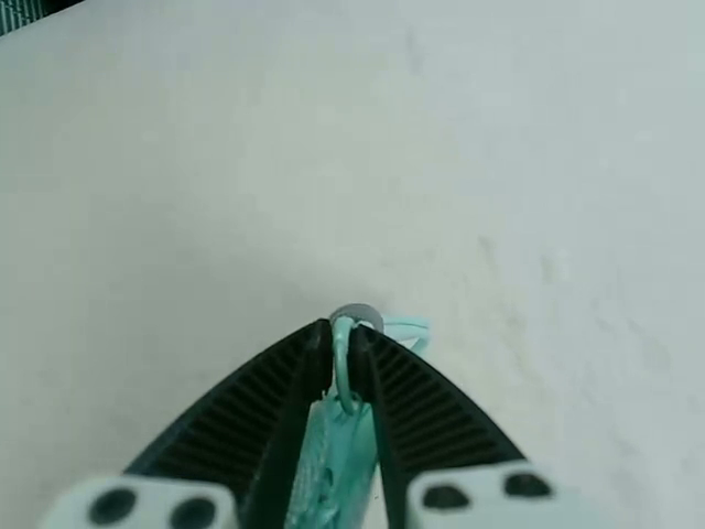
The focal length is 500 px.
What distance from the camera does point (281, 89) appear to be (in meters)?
0.30

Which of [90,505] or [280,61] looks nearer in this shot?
[90,505]

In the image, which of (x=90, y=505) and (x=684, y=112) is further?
(x=684, y=112)

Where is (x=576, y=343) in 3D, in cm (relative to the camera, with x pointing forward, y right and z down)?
(26.9, 11.6, 4.2)

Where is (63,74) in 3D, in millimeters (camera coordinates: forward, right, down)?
(333, -200, -128)

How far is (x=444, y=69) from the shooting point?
0.944ft

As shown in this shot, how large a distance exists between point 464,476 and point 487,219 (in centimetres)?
21.8

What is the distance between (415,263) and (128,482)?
0.22 m

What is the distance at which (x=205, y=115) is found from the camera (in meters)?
0.31

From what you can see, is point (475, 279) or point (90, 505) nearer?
point (90, 505)

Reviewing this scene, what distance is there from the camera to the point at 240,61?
311mm

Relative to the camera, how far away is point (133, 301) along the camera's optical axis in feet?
1.03

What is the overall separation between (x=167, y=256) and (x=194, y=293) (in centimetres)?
3.0

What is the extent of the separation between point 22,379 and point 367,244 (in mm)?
245

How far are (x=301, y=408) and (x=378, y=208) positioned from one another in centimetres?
19.0

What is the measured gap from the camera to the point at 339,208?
0.29 meters

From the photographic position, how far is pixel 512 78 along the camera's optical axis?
0.921ft

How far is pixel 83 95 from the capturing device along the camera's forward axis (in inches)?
12.97

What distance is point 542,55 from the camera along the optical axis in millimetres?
279

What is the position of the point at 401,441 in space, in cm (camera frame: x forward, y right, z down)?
(9.1, 0.7, 3.2)

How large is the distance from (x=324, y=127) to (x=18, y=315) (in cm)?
23.8
